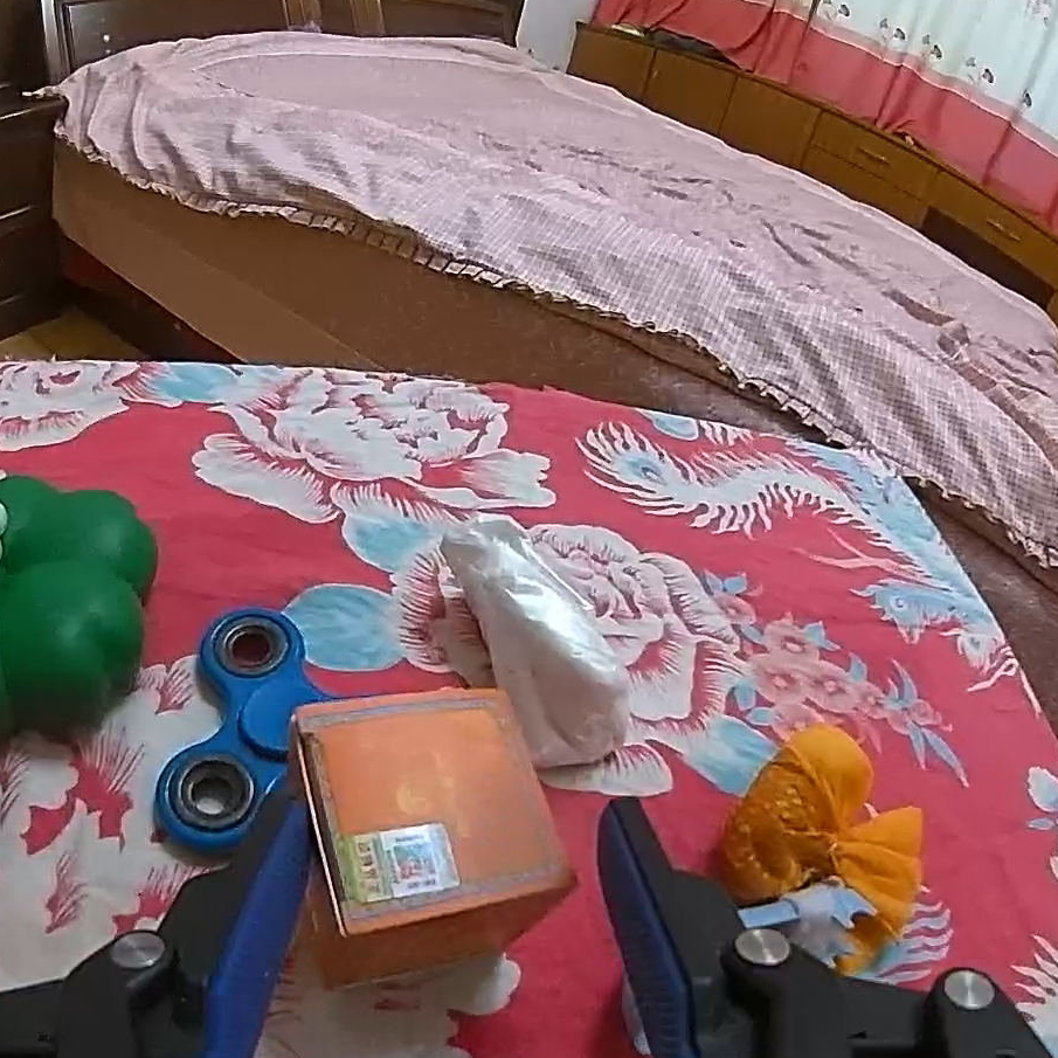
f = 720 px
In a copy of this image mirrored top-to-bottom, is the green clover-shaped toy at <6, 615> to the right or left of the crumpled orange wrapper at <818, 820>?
Left

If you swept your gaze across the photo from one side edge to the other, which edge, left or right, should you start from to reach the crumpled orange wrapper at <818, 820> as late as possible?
Left

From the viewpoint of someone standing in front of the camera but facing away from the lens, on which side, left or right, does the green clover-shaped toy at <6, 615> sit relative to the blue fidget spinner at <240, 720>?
Left

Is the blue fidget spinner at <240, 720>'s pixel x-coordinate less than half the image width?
Yes

